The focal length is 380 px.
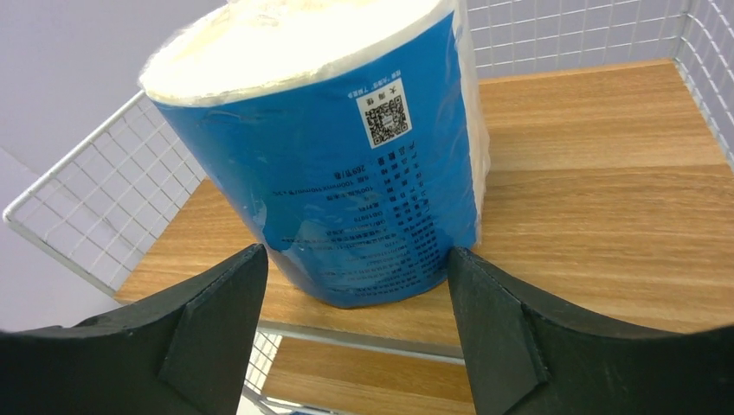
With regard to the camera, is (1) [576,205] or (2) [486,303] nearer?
(2) [486,303]

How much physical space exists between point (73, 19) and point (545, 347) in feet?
1.795

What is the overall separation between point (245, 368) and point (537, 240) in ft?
0.404

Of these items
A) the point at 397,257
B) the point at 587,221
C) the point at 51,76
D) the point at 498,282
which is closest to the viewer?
the point at 498,282

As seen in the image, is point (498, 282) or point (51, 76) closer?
point (498, 282)

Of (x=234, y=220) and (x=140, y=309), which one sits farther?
(x=234, y=220)

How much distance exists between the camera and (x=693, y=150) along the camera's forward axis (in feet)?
0.548

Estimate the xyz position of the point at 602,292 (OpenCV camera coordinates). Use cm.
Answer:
(8.7, 3.1, 13.5)

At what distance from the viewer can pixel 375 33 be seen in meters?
0.086

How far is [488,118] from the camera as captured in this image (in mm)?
223

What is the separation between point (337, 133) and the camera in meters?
0.093

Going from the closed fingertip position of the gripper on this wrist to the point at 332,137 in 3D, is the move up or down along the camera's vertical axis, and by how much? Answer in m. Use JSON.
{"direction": "up", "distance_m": 0.035}

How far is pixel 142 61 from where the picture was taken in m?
0.439

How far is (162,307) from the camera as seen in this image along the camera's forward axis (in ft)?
0.272

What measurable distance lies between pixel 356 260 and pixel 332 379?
22.0 centimetres

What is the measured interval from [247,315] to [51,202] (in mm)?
132

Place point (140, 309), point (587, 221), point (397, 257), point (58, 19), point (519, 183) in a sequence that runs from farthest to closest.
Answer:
point (58, 19)
point (519, 183)
point (587, 221)
point (397, 257)
point (140, 309)

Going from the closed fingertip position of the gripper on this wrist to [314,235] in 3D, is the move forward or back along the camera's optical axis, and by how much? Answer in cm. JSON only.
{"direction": "back", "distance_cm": 2.9}

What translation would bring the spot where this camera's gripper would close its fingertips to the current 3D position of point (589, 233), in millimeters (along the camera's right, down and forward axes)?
(95, -8, 3)

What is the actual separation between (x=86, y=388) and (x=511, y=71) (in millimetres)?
264

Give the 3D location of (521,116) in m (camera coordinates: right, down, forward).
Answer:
(0.091, -0.053, 0.217)

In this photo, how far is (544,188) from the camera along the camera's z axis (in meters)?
0.175

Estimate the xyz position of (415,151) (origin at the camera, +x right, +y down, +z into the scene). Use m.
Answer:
(0.014, -0.015, 0.105)

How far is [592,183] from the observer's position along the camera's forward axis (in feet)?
0.556

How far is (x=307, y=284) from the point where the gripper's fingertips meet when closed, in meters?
0.023

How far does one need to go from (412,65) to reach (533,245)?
0.335 feet

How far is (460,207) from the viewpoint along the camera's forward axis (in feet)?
0.435
